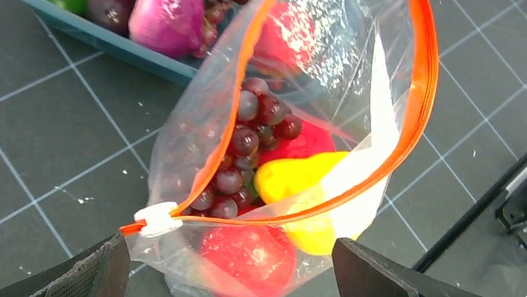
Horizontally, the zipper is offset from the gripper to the right.
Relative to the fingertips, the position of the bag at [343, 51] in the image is higher.
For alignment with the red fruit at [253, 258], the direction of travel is right.
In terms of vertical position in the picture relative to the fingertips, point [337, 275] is further down.
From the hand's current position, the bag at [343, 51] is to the right.
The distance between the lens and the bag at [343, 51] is 9.5 inches.
